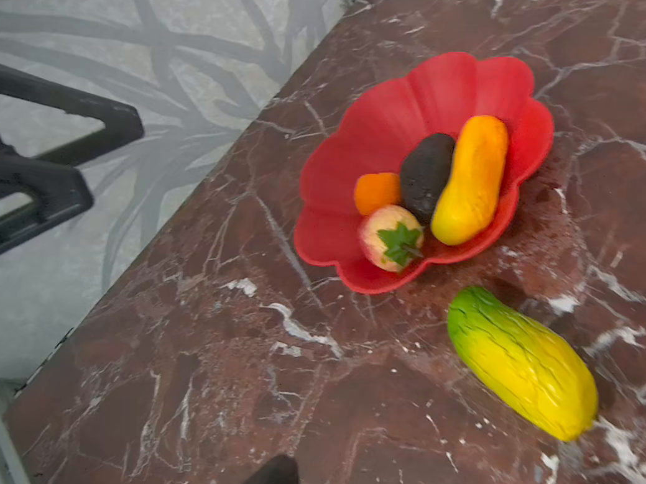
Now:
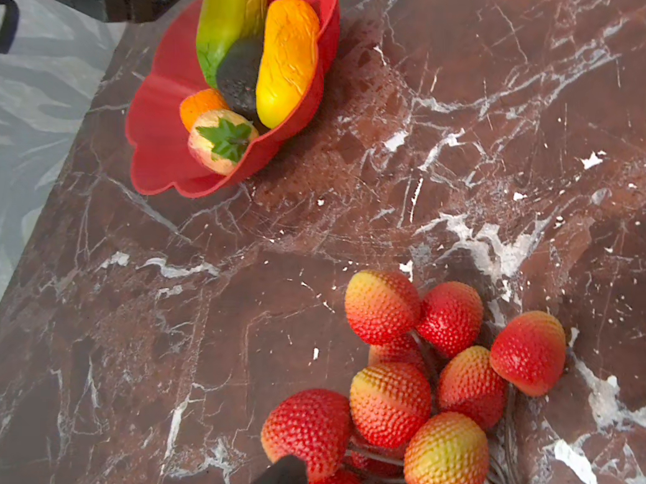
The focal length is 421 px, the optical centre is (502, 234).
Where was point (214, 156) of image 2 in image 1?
[384, 258]
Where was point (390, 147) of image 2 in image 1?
[554, 308]
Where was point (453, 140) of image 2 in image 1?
[630, 336]
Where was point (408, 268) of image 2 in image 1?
[552, 465]
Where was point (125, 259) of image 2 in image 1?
[251, 290]
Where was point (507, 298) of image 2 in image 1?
out of view
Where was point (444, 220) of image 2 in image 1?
[604, 427]
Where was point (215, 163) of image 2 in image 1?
[383, 263]
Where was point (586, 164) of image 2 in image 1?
out of view
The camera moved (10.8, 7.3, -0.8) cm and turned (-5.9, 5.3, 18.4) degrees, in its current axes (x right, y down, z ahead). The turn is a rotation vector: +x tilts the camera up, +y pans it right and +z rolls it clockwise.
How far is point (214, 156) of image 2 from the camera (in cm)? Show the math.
Match in image 1: (384, 258)
Lens distortion: small
Corrected for the turn = (384, 258) rotated by (5.9, -5.3, -18.4) degrees = (349, 259)
Parallax in x = 349 − 214 = 135 px
Pixels from centre = 349 − 502 = -153 px
Depth = (focal length × move right − pixels from centre × move ahead) ÷ parallax = (421 × 10.8 − (-153) × (-0.8)) ÷ 135 = (4546.8 − 122.4) ÷ 135 = 4424.4 ÷ 135 = 32.8 cm
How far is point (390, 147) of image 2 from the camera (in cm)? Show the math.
Match in image 1: (554, 308)
Lens distortion: small
Corrected for the turn = (554, 308) rotated by (5.9, -5.3, -18.4) degrees = (528, 251)
Parallax in x = 528 − 390 = 138 px
Pixels from centre = 528 − 502 = 26 px
Depth = (focal length × move right − pixels from centre × move ahead) ÷ parallax = (421 × 10.8 − 26 × (-0.8)) ÷ 138 = (4546.8 − (-20.8)) ÷ 138 = 4567.6 ÷ 138 = 33.1 cm
